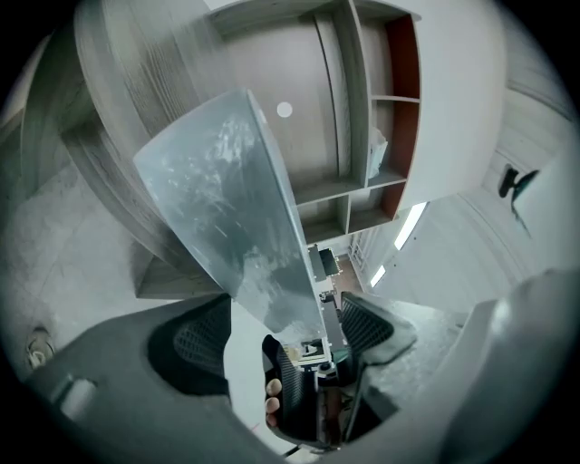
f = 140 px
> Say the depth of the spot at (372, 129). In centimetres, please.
I'd say 37 centimetres.
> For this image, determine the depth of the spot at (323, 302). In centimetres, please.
It's 231 centimetres away.
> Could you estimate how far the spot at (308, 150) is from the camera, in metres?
About 0.47 metres from the camera.
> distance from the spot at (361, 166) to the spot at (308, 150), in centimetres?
Just about 20 centimetres.
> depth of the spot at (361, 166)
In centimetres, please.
Roughly 43 centimetres from the viewpoint.
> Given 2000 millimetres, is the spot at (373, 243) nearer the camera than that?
No.
